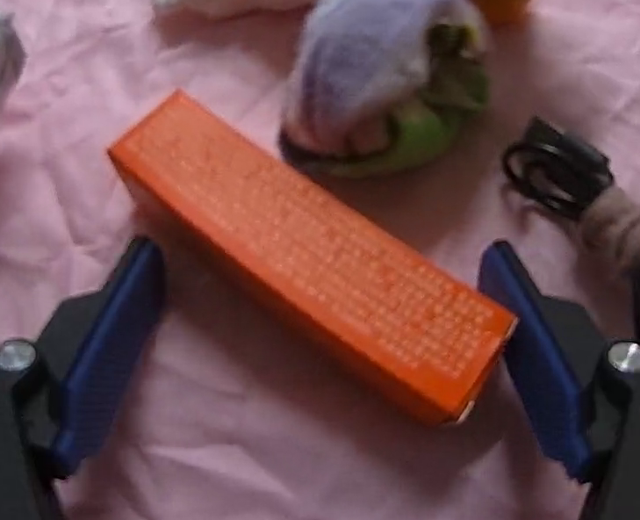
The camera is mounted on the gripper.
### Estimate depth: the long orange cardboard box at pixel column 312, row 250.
4.1 inches.

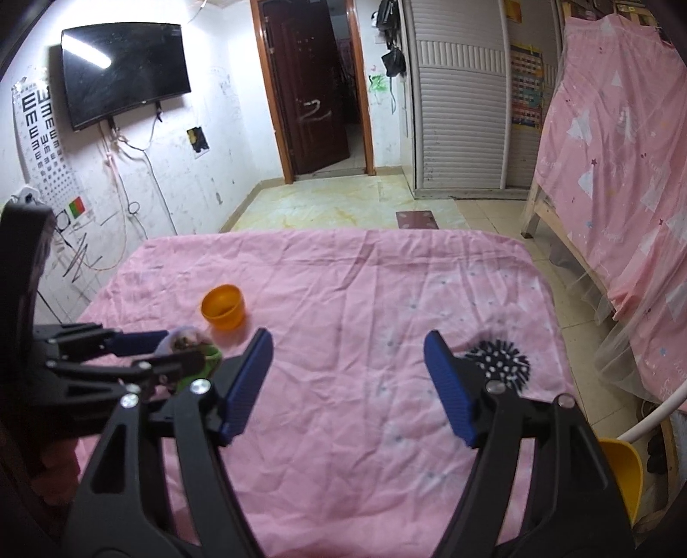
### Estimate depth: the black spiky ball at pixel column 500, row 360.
6.2 inches.

